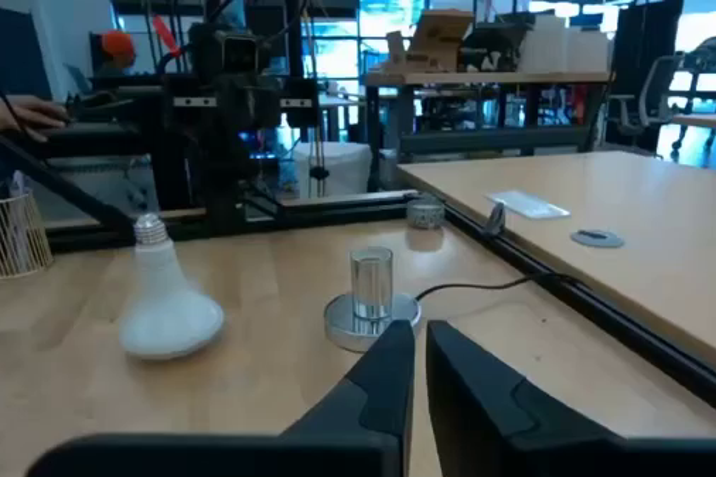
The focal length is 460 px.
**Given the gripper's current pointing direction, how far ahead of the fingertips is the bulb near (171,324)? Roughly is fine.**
26 cm.

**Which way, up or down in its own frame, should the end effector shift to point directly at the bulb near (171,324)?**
Down.

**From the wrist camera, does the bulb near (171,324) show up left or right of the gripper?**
Left.

